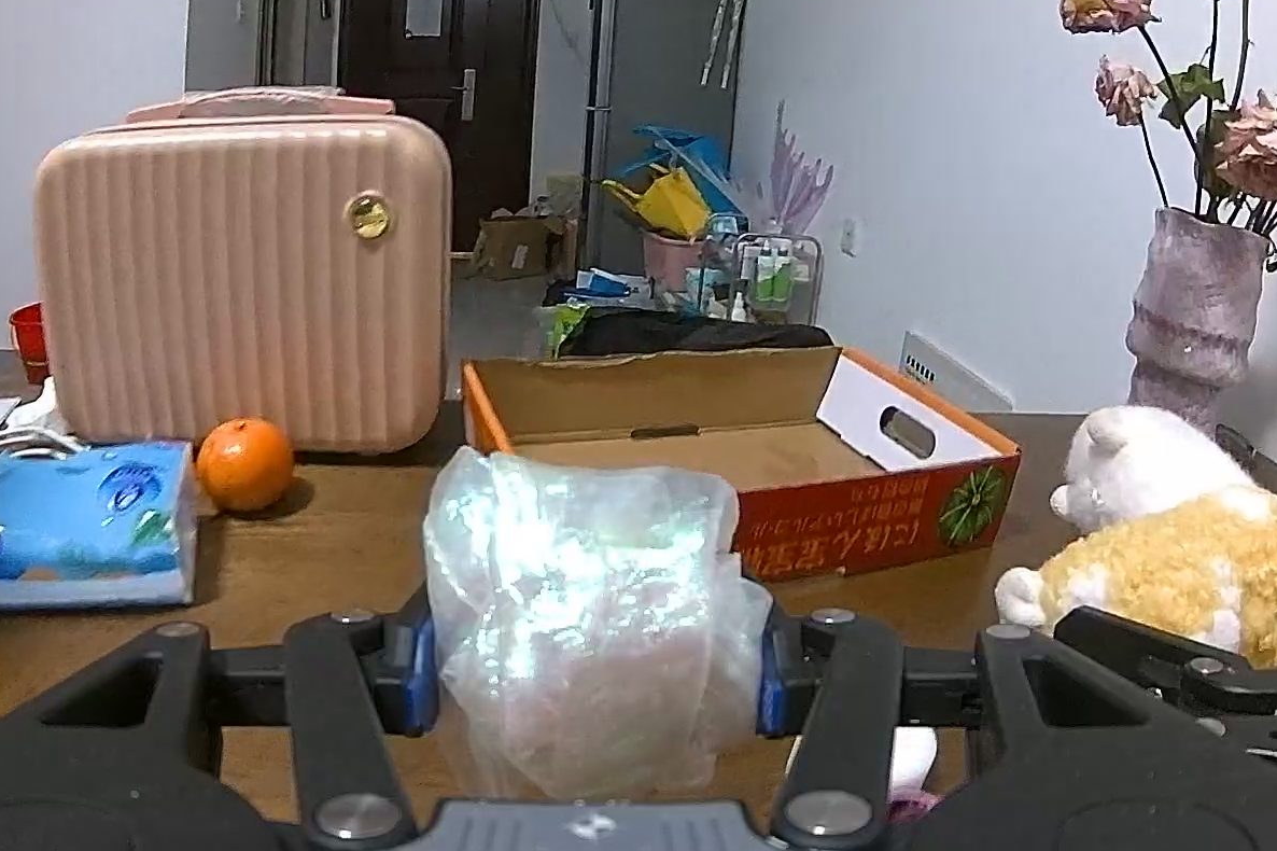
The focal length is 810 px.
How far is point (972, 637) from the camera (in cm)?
40.2
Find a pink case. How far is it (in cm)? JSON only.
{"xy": [238, 253], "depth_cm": 48.8}
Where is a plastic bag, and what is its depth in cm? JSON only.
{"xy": [598, 623], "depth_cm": 10.5}
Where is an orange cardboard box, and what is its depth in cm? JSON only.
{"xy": [855, 487], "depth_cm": 43.2}
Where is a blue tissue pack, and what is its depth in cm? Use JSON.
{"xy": [95, 526], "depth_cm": 35.5}
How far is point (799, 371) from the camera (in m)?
0.67
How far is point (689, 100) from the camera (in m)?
2.97
